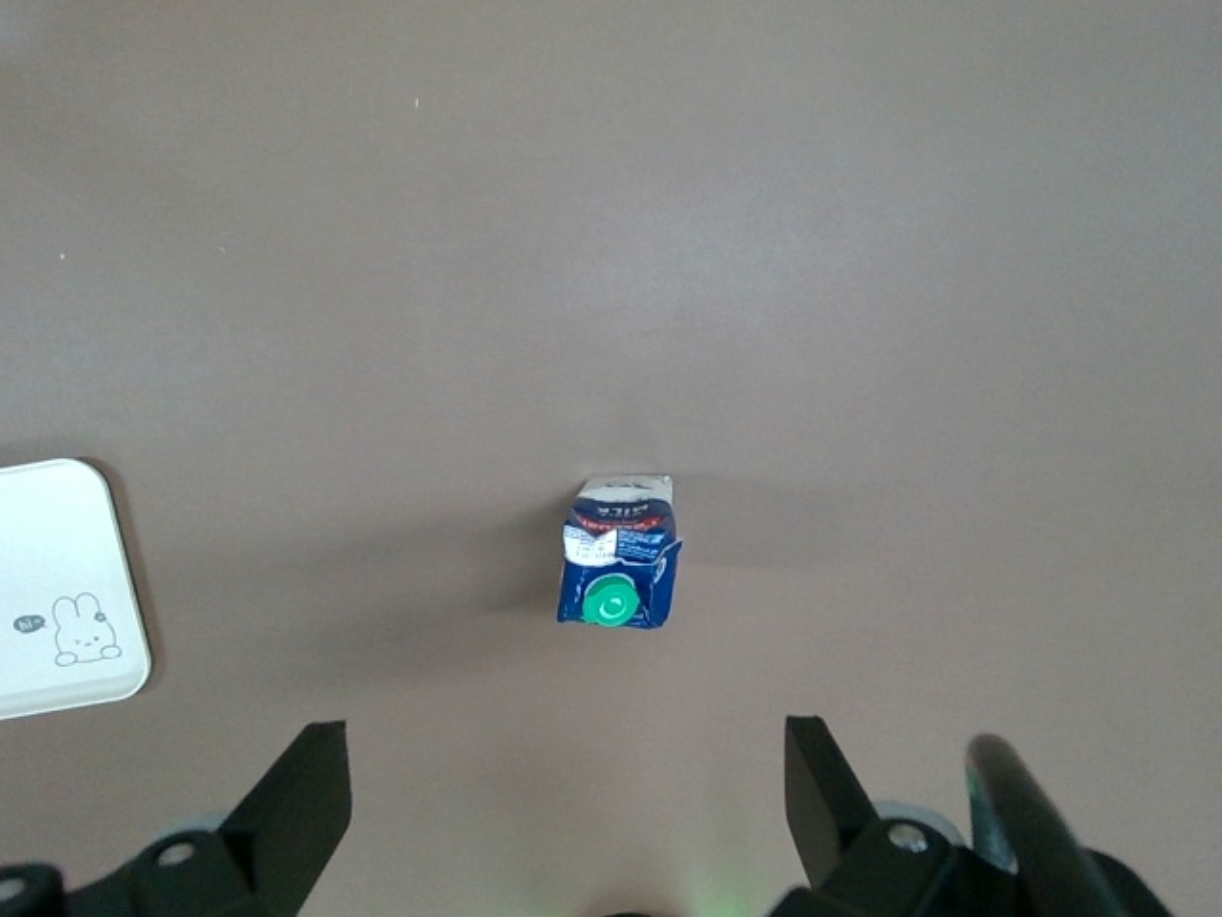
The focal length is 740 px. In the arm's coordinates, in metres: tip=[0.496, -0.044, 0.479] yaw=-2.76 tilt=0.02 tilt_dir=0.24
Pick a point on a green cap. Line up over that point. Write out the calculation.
Green cap: at (613, 600)
Where the gripper would land: (607, 468)
Offset right in the picture: about 0.006 m
Offset up in the picture: about -0.060 m
Picture right, in the arm's axes = (cos(yaw), sin(yaw)) = (cos(-2.76), sin(-2.76)) = (-0.928, -0.372)
Picture up, in the arm's axes = (-sin(yaw), cos(yaw)) = (0.372, -0.928)
Move = offset right * picture right + offset up * picture up = 0.006 * (-0.928, -0.372) + (-0.060) * (0.372, -0.928) = (-0.028, 0.053) m
New position = tip + move = (0.496, -0.044) + (-0.028, 0.053) = (0.468, 0.009) m
Length of the move = sqrt((-0.028)^2 + 0.053^2) = 0.060 m
Lined up before moving (within 0.02 m)? 0.060 >= 0.02, so no
